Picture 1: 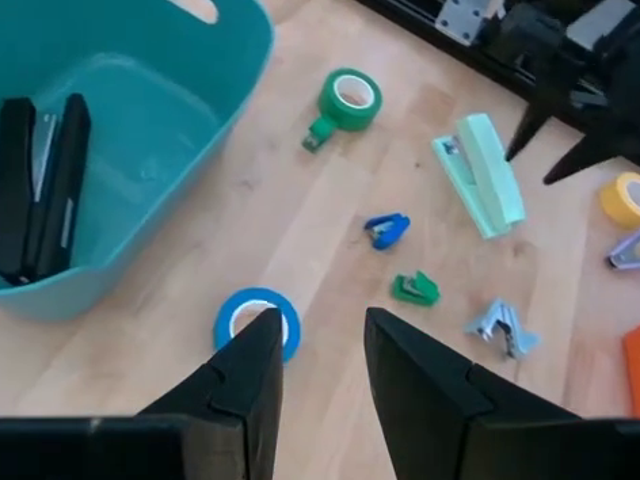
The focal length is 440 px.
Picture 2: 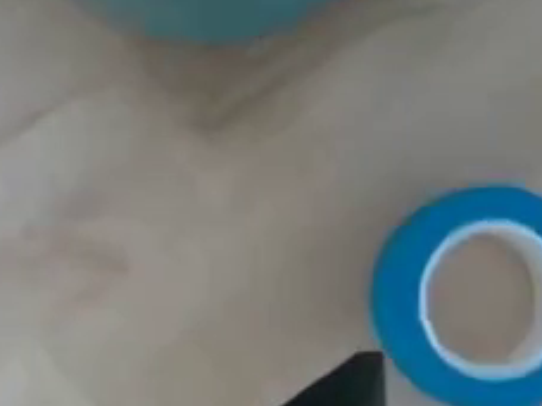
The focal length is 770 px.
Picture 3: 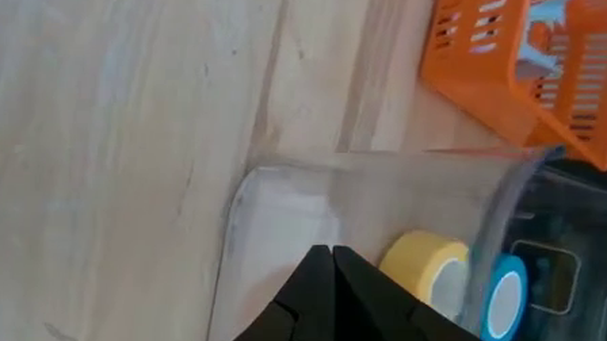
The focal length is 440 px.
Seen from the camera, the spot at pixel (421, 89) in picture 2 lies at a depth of 8.9 inches.
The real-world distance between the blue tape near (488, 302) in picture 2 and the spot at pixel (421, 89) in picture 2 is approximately 2.6 inches.
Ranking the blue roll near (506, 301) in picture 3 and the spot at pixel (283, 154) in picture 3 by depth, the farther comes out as the blue roll near (506, 301) in picture 3.
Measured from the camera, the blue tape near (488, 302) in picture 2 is 8.7 inches away.
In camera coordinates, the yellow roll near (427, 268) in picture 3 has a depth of 8.5 inches.
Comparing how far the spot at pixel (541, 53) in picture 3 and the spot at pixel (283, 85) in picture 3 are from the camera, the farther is the spot at pixel (541, 53) in picture 3.
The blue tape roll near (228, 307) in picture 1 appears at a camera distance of 12.3 inches.
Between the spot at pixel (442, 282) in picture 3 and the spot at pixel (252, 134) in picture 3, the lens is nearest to the spot at pixel (252, 134) in picture 3.
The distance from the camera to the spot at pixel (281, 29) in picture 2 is 8.9 inches.
